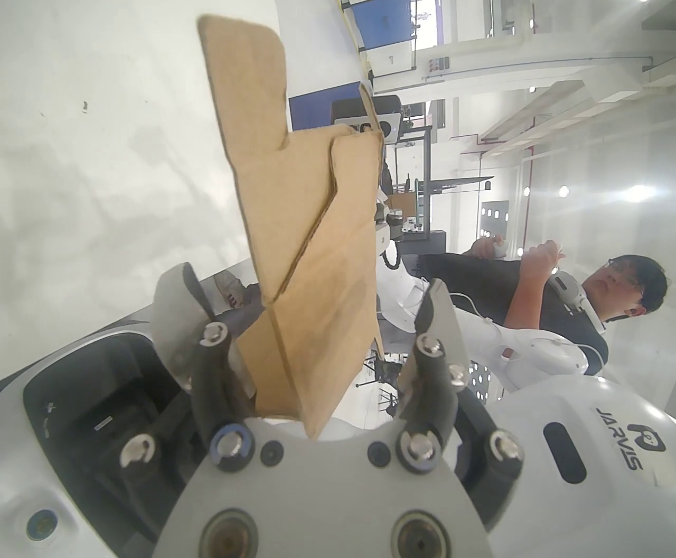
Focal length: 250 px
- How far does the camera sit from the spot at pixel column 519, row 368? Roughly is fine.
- 449 millimetres.
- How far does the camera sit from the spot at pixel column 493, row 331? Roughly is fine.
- 485 millimetres.
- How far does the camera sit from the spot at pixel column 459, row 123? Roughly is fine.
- 6182 millimetres.
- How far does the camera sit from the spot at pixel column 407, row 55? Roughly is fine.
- 4683 millimetres.
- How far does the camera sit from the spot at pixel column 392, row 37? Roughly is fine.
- 4181 millimetres.
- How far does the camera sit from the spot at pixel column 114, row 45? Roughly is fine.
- 244 millimetres.
